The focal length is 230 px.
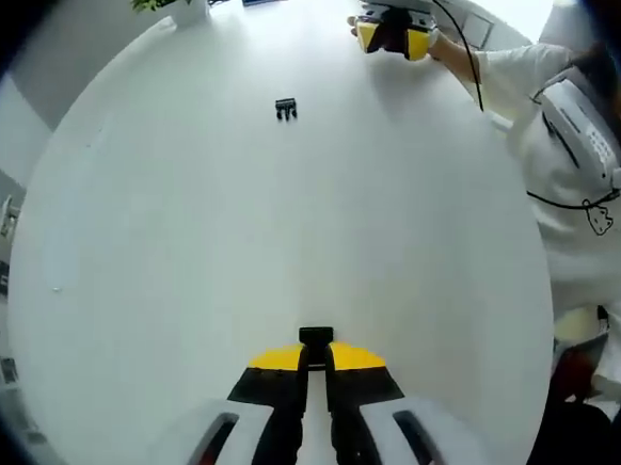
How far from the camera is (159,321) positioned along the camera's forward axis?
0.461ft

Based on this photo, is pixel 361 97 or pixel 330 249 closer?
pixel 330 249

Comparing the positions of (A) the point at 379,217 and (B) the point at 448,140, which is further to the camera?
(B) the point at 448,140

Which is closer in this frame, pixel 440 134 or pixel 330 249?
pixel 330 249

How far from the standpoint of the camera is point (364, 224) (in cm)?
16.3

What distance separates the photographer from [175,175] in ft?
0.609

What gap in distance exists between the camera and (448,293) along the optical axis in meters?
0.142

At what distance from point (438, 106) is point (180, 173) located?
297 mm

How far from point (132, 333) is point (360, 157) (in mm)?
252

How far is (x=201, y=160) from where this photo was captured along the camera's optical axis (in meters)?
0.189

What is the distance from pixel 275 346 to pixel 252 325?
0.83 inches

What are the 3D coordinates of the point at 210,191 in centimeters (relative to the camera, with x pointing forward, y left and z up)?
(17.7, 8.4, 3.5)

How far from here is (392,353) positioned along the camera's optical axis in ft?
0.429

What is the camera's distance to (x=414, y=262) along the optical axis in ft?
0.497

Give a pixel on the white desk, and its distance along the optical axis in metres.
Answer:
(173, 239), 0.163 metres

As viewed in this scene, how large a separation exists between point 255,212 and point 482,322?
0.204 m

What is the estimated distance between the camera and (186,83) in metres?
0.249

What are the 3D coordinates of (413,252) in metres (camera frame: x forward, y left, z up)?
(0.154, -0.076, -0.014)
